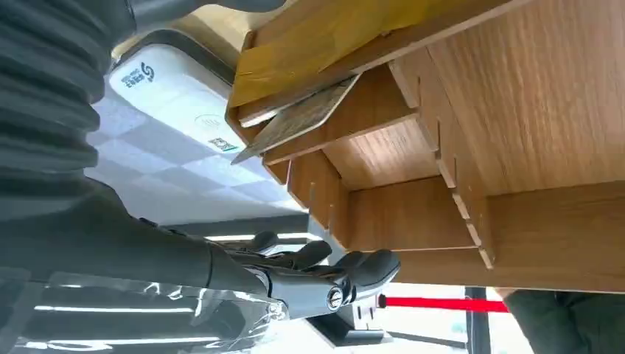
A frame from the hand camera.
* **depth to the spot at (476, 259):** 213 mm.
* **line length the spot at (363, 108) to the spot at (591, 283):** 158 mm.
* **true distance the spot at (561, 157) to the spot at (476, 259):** 81 mm.
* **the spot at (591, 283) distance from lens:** 173 mm.
